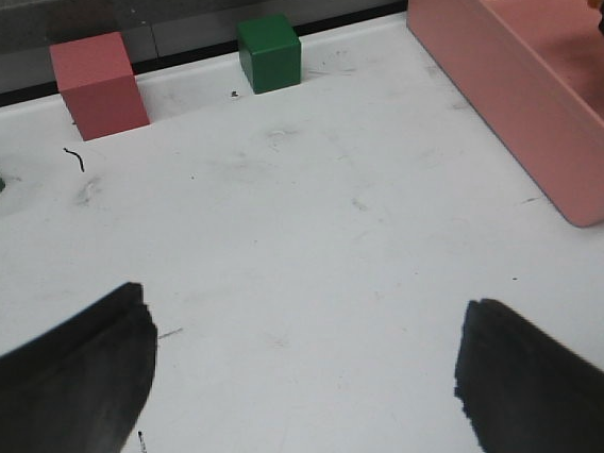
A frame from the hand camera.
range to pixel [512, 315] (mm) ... 98
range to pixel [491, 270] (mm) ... 405
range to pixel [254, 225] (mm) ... 426
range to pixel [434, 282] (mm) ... 399
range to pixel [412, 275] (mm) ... 402
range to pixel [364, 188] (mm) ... 448
